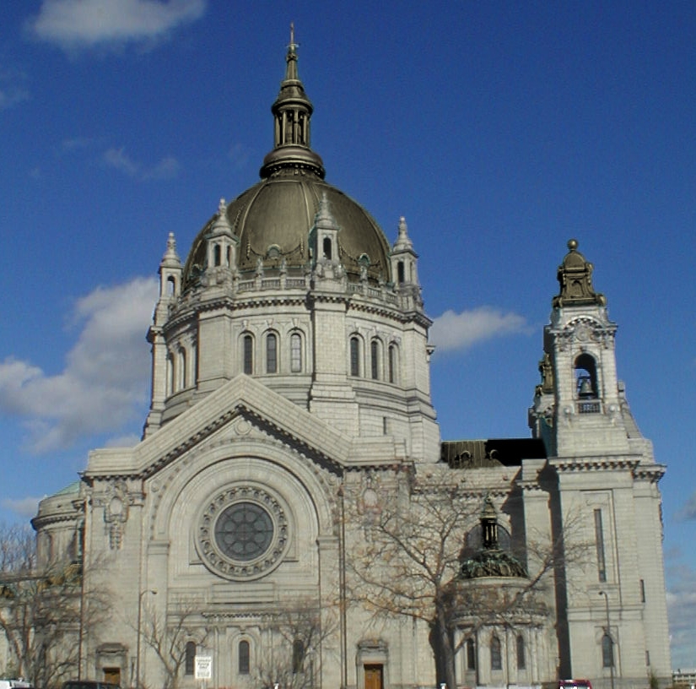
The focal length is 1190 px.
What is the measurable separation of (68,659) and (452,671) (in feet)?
70.3

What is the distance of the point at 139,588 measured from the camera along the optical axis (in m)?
60.7

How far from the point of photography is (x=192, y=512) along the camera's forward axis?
2468 inches

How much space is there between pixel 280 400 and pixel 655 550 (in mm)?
21922

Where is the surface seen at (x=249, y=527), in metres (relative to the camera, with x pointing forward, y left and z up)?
(62.69, 5.20, -9.62)

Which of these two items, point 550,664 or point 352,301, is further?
point 352,301

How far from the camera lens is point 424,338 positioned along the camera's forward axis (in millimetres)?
79562

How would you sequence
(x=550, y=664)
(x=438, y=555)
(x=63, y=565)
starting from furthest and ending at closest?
1. (x=63, y=565)
2. (x=550, y=664)
3. (x=438, y=555)

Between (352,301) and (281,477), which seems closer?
(281,477)

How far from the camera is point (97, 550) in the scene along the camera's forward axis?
202 ft

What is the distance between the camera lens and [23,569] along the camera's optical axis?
6306 cm

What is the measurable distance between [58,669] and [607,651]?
28140 millimetres

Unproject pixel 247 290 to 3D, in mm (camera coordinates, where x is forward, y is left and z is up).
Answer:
(75938, 6405, 3418)

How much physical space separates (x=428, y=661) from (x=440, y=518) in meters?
12.5

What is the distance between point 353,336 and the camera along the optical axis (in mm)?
75438

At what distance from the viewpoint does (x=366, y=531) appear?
60.0m

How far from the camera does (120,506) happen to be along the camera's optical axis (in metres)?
62.2

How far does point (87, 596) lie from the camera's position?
198 ft

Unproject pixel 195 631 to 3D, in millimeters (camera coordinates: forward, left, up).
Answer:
(60375, 7746, -14529)

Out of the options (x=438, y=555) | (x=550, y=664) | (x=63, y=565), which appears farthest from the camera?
(x=63, y=565)

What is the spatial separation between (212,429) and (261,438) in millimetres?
2695

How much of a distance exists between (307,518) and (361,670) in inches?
323

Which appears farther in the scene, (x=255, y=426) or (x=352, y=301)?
(x=352, y=301)
